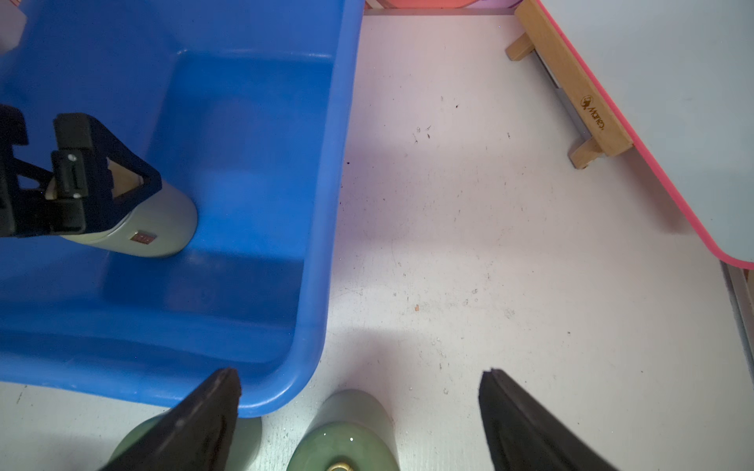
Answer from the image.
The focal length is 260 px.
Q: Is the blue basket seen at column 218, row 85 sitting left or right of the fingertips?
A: Left.
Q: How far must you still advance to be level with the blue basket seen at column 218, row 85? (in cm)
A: 34.1 cm.
